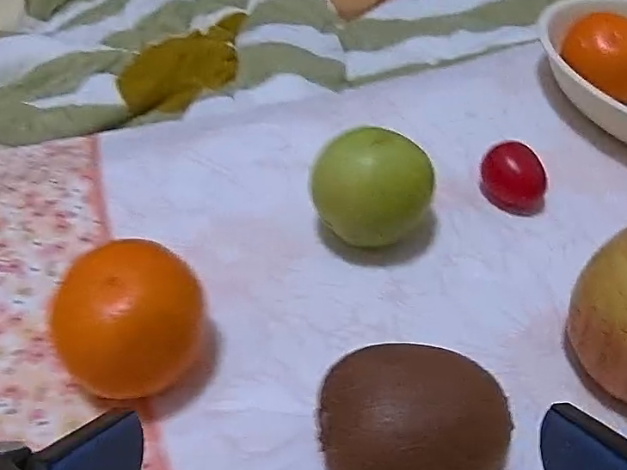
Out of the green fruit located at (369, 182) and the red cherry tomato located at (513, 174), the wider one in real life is the green fruit.
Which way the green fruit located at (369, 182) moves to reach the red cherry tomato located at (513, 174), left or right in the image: right.
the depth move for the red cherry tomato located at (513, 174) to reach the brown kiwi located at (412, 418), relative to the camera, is closer
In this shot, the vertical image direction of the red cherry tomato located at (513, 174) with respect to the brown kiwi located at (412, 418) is up.
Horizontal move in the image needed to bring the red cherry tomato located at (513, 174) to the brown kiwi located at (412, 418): left.
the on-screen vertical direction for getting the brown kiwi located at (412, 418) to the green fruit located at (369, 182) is up
